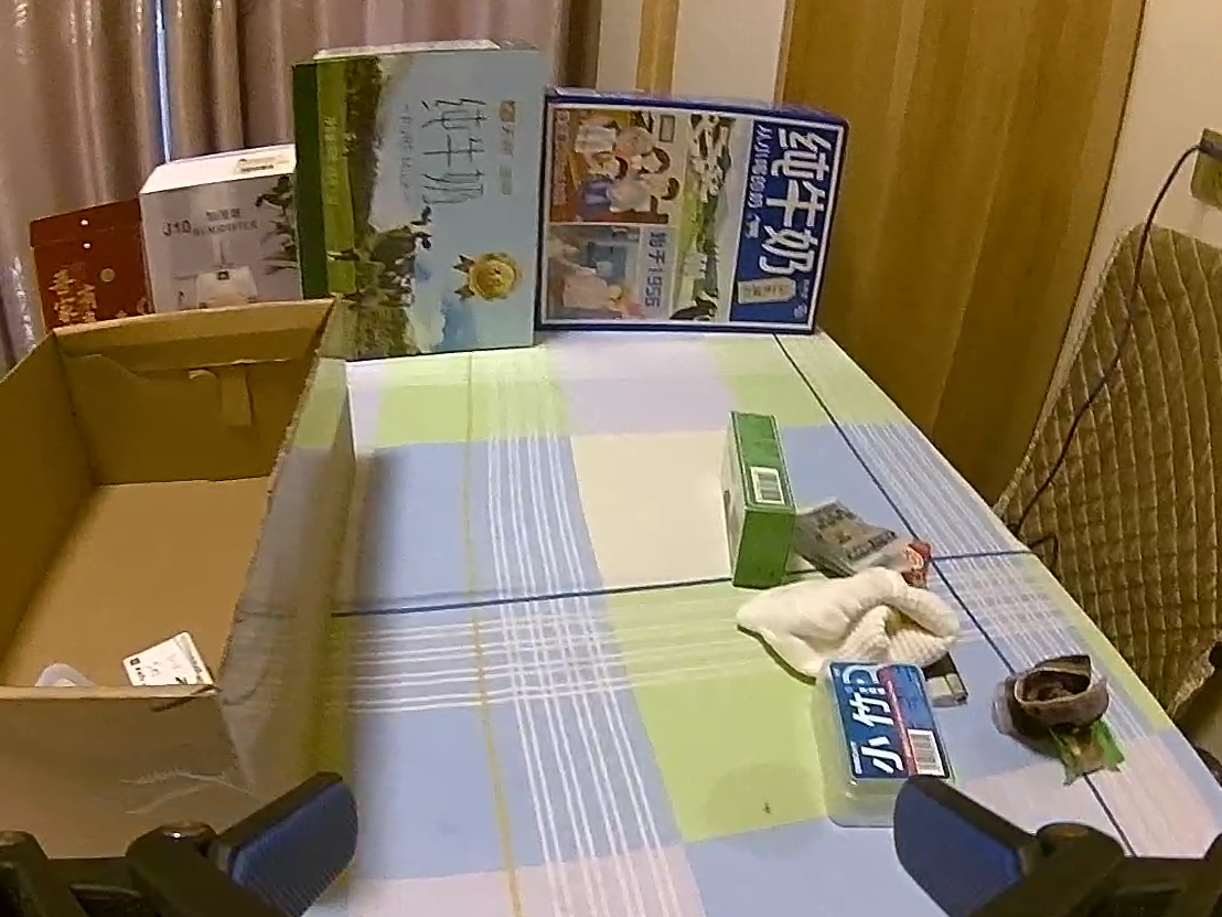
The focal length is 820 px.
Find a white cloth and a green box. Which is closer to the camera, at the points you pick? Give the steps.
White cloth: pixel (871, 615), depth ≈ 41.5 cm
Green box: pixel (756, 480), depth ≈ 48.0 cm
Compare the depths: 41.5 < 48.0
Closer: white cloth
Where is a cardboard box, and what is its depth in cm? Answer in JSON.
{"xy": [216, 216], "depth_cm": 56.1}
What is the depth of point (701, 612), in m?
0.472
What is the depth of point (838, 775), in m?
0.358
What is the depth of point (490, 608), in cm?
46.2
